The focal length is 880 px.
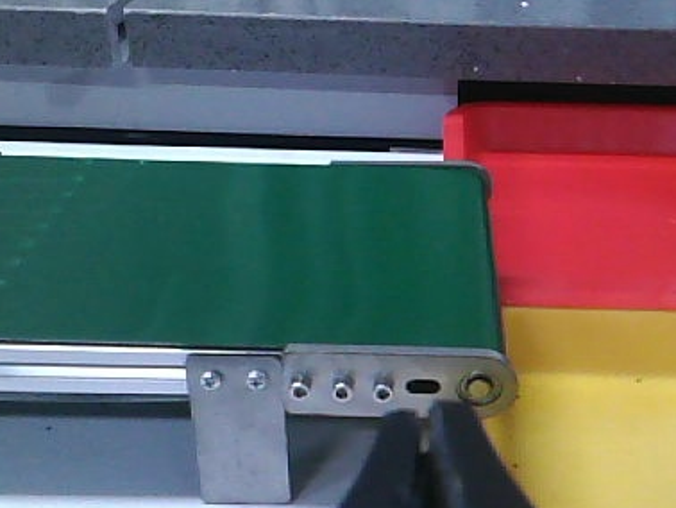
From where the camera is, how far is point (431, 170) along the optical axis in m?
0.426

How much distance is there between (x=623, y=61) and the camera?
551 millimetres

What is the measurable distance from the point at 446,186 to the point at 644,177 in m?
0.215

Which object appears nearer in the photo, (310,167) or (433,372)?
(433,372)

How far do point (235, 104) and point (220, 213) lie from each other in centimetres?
23.7

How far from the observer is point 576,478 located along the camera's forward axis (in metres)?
0.339

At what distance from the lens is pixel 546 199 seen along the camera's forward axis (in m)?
0.543

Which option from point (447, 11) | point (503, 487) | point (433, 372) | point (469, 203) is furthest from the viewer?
point (447, 11)

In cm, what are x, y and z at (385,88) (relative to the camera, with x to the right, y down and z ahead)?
(3.2, -11.2, 59.4)

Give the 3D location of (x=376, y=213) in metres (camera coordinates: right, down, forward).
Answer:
(0.017, -0.018, 0.391)

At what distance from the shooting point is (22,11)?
583 mm

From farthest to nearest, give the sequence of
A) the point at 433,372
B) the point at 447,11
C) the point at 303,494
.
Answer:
the point at 447,11, the point at 303,494, the point at 433,372

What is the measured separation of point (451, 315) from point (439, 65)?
290mm

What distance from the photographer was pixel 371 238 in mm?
373

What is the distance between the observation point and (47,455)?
0.368 metres

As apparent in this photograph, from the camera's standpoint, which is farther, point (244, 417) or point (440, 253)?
point (440, 253)

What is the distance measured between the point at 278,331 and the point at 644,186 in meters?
0.331

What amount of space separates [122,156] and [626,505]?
1.379ft

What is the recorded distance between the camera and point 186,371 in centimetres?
31.2

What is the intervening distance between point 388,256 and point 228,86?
11.33 inches

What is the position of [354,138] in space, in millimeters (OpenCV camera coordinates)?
(12, -82, 622)

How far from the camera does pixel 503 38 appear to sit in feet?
1.817

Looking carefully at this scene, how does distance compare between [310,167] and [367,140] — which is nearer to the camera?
[310,167]
